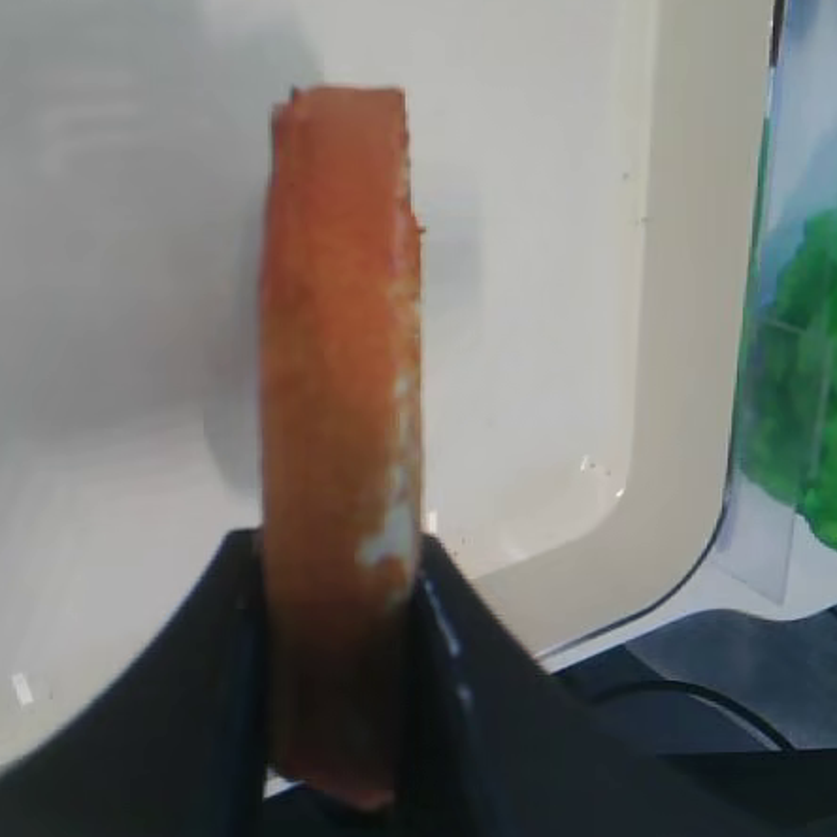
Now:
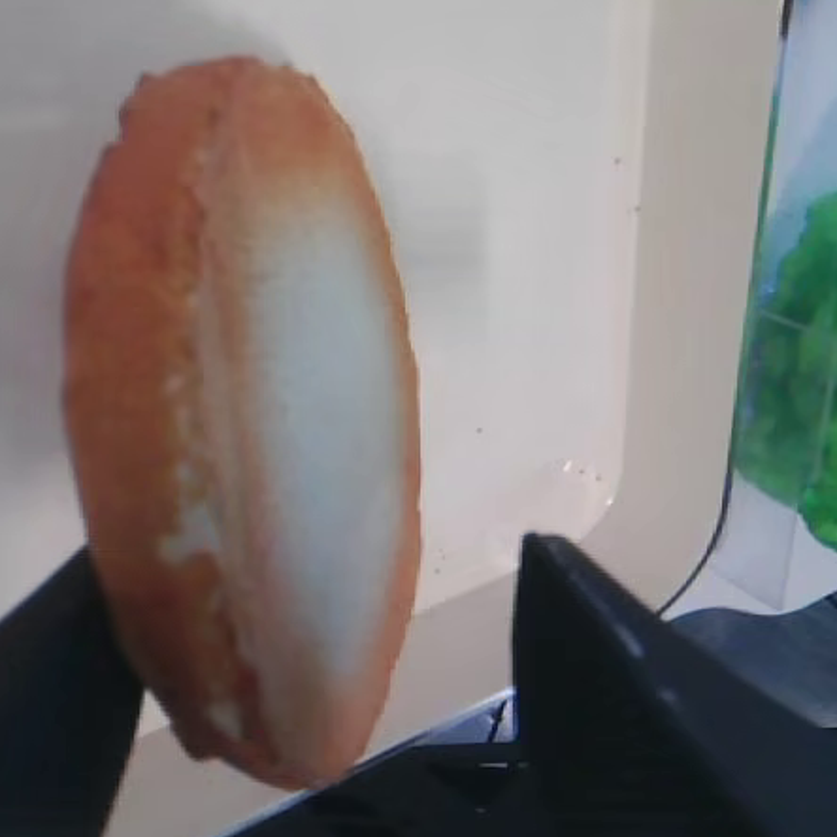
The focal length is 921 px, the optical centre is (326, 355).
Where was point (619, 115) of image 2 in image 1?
[623, 133]
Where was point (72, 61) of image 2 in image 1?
[135, 78]
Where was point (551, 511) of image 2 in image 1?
[564, 506]
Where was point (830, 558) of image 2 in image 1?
[831, 559]
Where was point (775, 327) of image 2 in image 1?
[775, 332]
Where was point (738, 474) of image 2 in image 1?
[740, 472]
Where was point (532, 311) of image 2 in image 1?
[544, 313]
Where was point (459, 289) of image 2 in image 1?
[475, 290]
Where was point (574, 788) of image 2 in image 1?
on the gripper
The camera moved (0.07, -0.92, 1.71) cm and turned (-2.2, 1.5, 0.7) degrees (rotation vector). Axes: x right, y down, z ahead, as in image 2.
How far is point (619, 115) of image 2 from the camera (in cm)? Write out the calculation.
Match in image 1: (623, 133)
Lens distortion: small
With the camera's turn undone = (623, 133) rotated by (2.2, -1.5, -0.7) degrees = (597, 94)
Disparity in x = 597 - 619 = -22 px
Pixels from centre = 597 - 326 = 271 px
Depth = (focal length * move right - pixels from centre * move ahead) / disparity = (921 * 0.07 - 271 * 1.71) / (-22) = (64.47 - 463.41) / (-22) = -398.94 / (-22) = 18.1 cm
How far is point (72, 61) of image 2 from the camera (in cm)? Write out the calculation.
Match in image 1: (135, 78)
Lens distortion: small
With the camera's turn undone = (135, 78) rotated by (2.2, -1.5, -0.7) degrees = (104, 40)
Disparity in x = 104 - 72 = 32 px
Pixels from centre = 104 - 326 = -222 px
Depth = (focal length * move right - pixels from centre * move ahead) / disparity = (921 * 0.07 - (-222) * 1.71) / 32 = (64.47 - (-379.62)) / 32 = 444.09 / 32 = 13.9 cm
